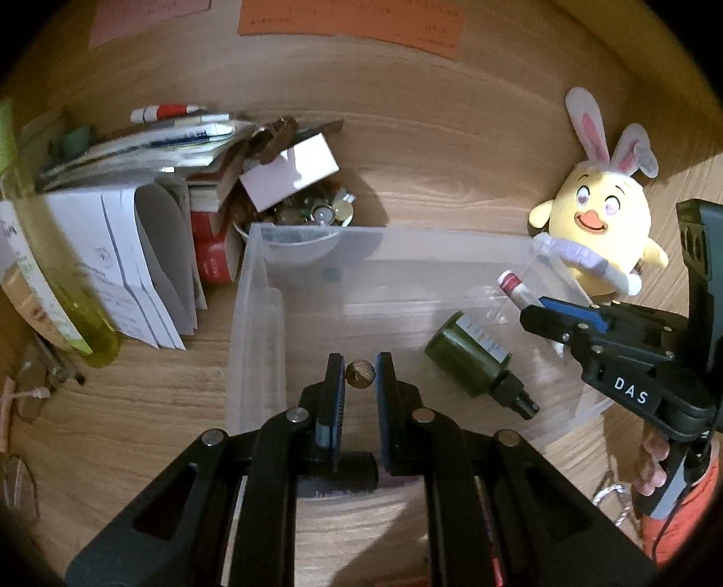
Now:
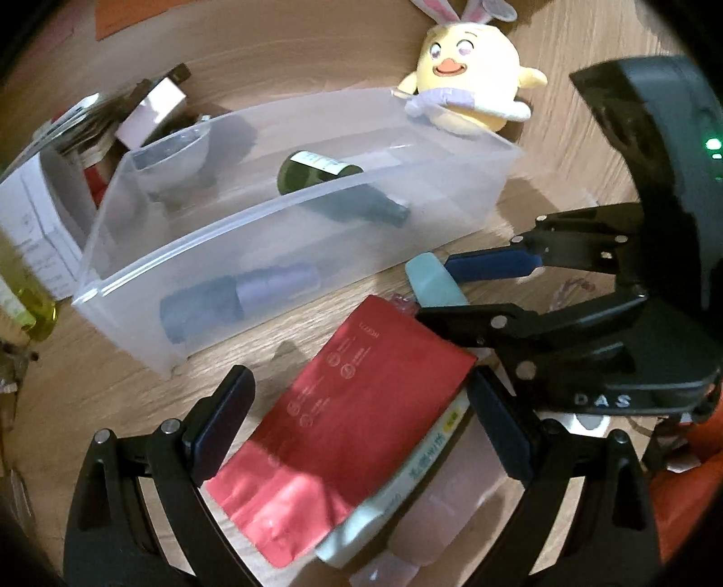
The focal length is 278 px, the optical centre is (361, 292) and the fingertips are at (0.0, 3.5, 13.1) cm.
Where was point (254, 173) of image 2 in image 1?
[381, 285]
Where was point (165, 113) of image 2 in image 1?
[309, 181]
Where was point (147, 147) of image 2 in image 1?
[282, 228]
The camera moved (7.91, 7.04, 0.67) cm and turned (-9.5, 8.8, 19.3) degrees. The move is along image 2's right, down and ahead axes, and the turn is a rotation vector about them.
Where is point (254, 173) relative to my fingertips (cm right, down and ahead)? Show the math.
Match in image 1: (381, 285)
Lens distortion: too large to triangulate
Estimated depth ≈ 22.5 cm
Right of the camera ≈ -9.8 cm
Down from the camera ≈ -10.9 cm
From the fingertips = (right, down, depth) − fingertips = (-9.8, -10.9, 22.5) − (0.0, 3.5, 13.1) = (-9.8, -14.4, 9.4) cm
Would the fingertips close on that exact spot? no
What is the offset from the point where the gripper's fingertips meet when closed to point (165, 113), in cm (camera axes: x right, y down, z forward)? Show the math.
Match in image 1: (309, 181)
Lens distortion: too large to triangulate
Estimated depth ≈ 16.5 cm
Right of the camera ≈ -17.7 cm
Down from the camera ≈ -16.2 cm
From the fingertips = (right, down, depth) − fingertips = (-17.7, -16.2, 16.5) − (0.0, 3.5, 13.1) = (-17.7, -19.7, 3.4) cm
Would the fingertips close on that exact spot? no
